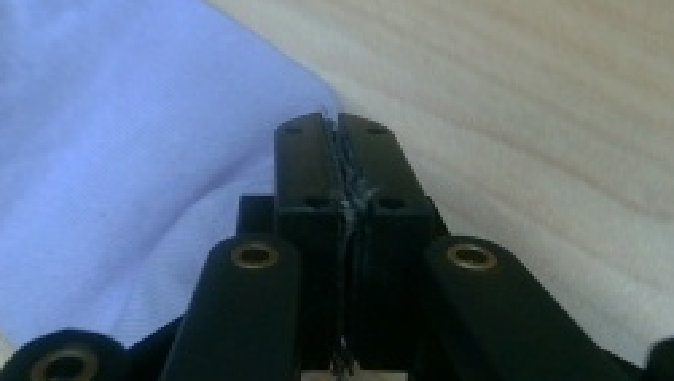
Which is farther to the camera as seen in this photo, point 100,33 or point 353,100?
point 353,100

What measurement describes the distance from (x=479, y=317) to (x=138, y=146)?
0.254 ft

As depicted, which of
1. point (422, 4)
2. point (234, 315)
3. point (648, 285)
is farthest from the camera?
point (422, 4)

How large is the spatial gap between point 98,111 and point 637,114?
0.128 metres

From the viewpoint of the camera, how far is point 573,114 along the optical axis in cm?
15.0

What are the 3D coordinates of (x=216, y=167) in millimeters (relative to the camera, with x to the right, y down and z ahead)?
(-24, -5, 115)

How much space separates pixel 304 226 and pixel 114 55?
2.90 inches

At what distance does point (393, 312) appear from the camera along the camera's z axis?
0.078m

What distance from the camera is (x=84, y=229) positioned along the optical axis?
0.106 m

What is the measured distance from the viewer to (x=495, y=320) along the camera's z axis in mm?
64

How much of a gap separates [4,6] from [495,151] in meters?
0.117

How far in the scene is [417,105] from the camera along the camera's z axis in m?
0.151

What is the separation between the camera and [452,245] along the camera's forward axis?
75mm

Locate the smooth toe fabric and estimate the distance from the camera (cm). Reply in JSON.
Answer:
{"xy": [106, 151], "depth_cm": 11.4}

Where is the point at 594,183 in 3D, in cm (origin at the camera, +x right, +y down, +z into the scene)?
(6.0, -0.2, 14.5)

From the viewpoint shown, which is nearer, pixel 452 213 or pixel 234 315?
pixel 234 315

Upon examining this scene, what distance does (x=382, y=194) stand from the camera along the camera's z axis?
3.05 inches

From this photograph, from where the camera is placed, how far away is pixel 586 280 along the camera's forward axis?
0.138 metres
